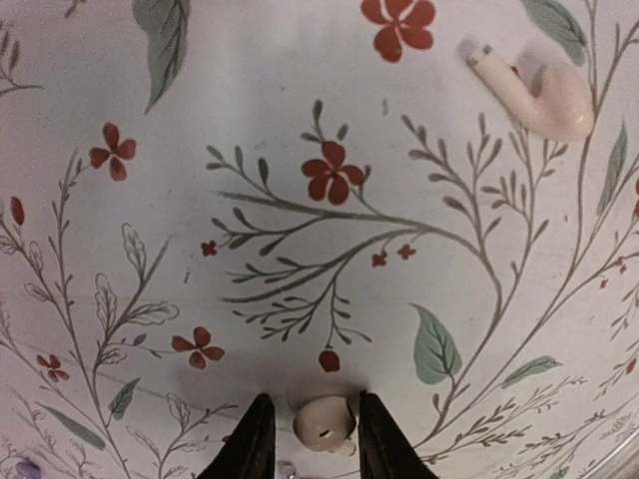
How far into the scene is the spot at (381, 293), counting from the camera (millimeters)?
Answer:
81 millimeters
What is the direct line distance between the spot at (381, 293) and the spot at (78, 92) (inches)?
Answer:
3.4 inches
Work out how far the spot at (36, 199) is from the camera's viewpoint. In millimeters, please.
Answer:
68 millimeters
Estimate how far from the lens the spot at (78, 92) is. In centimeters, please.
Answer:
6.0 centimeters
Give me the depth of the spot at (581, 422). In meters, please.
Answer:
0.115 meters
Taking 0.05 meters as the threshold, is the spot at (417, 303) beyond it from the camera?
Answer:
yes
